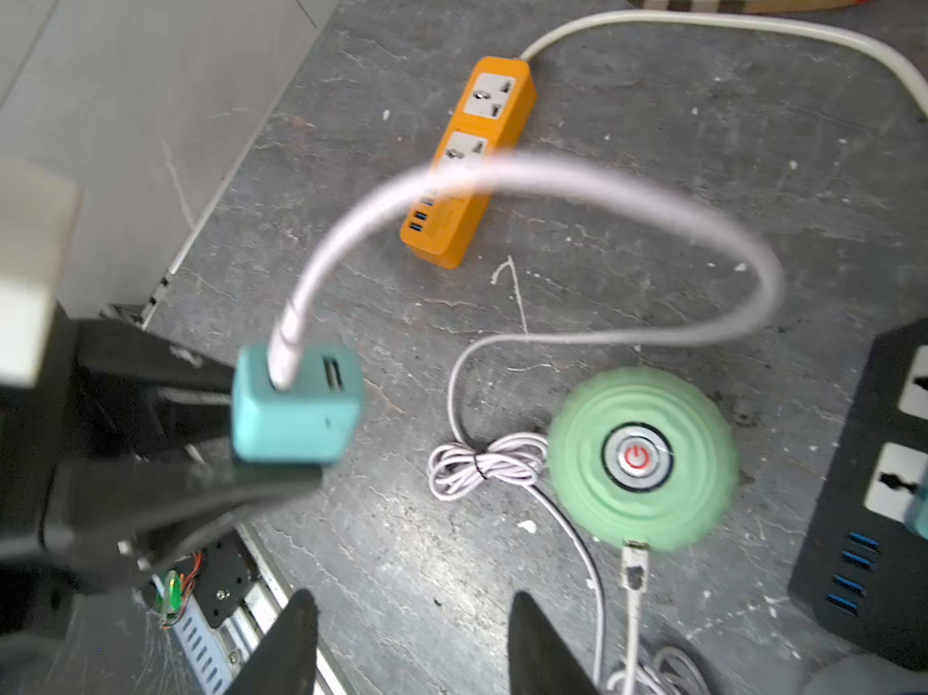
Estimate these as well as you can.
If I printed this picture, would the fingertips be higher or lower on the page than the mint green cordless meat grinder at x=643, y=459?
lower
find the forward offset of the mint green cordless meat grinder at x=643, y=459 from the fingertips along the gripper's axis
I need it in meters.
0.095 m
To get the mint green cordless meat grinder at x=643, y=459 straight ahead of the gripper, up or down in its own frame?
down
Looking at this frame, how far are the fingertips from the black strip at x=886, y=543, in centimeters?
26.4 cm
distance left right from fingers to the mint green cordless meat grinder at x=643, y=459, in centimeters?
right: 10.0 cm
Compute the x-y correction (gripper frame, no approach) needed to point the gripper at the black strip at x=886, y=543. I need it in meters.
right: 0.231 m and down: 0.084 m
